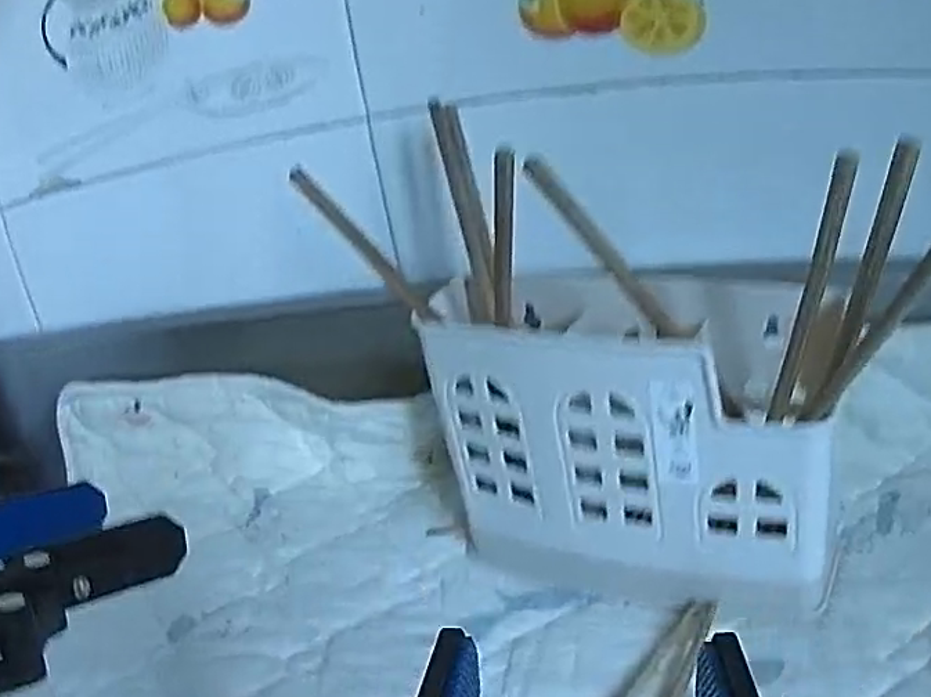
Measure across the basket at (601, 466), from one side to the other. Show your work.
Actual size ≈ 14.1 cm
Edges: (621, 596), (629, 306)
Apparent size = √((629 − 621)² + (596 − 306)²) = 290 px
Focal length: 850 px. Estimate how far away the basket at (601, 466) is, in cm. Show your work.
Depth = focal length × actual size ÷ apparent size = 850 × 14.1 ÷ 290 = 41.3 cm
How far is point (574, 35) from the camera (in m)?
0.421
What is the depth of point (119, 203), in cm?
51.2
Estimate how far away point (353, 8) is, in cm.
42.5
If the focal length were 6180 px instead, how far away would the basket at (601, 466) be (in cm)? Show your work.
Depth = focal length × actual size ÷ apparent size = 6180 × 14.1 ÷ 290 = 300.5 cm
